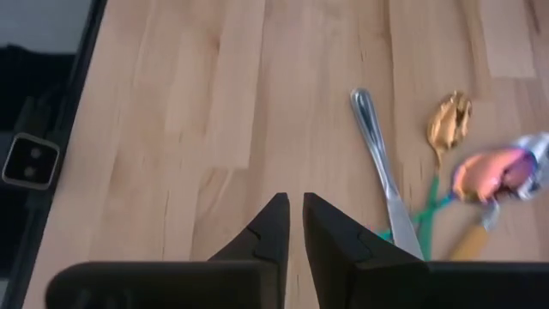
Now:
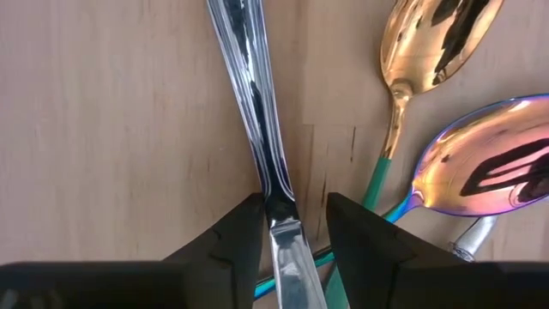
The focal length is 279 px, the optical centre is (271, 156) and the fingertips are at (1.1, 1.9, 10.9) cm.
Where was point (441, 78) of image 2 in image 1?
[455, 144]
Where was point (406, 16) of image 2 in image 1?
[435, 119]
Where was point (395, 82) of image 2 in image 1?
[436, 146]
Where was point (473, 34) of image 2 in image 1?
[462, 126]
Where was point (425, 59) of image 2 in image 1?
[447, 136]
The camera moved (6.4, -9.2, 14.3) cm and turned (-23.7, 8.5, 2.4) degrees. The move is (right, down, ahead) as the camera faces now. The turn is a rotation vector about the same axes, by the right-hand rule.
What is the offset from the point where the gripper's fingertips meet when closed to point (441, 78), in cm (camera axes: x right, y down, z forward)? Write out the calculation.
Match in image 1: (455, 144)
Lens distortion: small
With the camera's turn undone = (455, 144) rotated by (23.7, -8.5, -2.4) degrees = (414, 18)
Shift in y = 18 - 78 = -60 px
Pixels from centre = 18 - 156 = -138 px
Depth = (focal length * move down - pixels from centre * move ahead) / shift = (279 * (-9.2) - (-138) * 14.3) / (-60) = (-2566.8 - (-1973.4)) / (-60) = -593.4 / (-60) = 9.9 cm
Right of the camera = (x - centre x) * depth / focal length = (441 - 271) * 9.9 / 279 = 6.0 cm
Down from the camera = (y - centre y) * depth / focal length = (78 - 156) * 9.9 / 279 = -2.8 cm
From the fingertips = (right, down, depth) - fingertips = (6.0, -2.8, 9.9) - (1.1, 1.9, 10.9) = (4.9, -4.7, -1.0) cm
Would the fingertips close on that exact spot? no
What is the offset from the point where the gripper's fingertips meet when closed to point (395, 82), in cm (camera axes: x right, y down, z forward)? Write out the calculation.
Match in image 1: (436, 146)
Lens distortion: small
With the camera's turn undone = (436, 146) rotated by (23.7, -8.5, -2.4) degrees = (395, 20)
Shift in y = 20 - 82 = -62 px
Pixels from centre = 20 - 156 = -136 px
Depth = (focal length * move down - pixels from centre * move ahead) / shift = (279 * (-9.2) - (-136) * 14.3) / (-62) = (-2566.8 - (-1944.8)) / (-62) = -622 / (-62) = 10.0 cm
Right of the camera = (x - centre x) * depth / focal length = (395 - 271) * 10.0 / 279 = 4.4 cm
Down from the camera = (y - centre y) * depth / focal length = (82 - 156) * 10.0 / 279 = -2.7 cm
From the fingertips = (right, down, depth) - fingertips = (4.4, -2.7, 10.0) - (1.1, 1.9, 10.9) = (3.3, -4.6, -0.9) cm
Would the fingertips close on that exact spot? no
